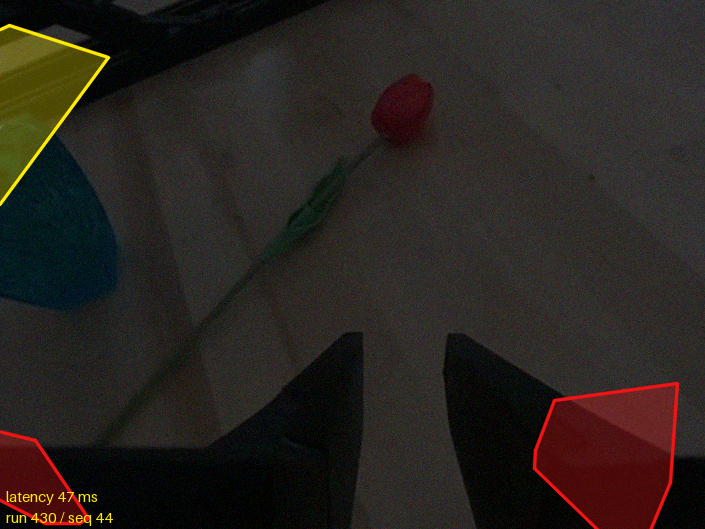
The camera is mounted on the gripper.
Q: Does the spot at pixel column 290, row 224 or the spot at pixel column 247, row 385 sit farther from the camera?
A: the spot at pixel column 290, row 224
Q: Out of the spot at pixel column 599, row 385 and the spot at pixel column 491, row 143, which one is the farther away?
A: the spot at pixel column 491, row 143
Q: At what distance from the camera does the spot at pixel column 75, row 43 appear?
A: 43.4 cm
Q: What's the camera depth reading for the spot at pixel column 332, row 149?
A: 32.2 cm
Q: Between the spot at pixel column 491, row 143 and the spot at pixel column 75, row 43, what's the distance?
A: 38.7 cm
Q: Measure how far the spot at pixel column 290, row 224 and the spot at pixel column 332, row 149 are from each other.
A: 7.6 cm
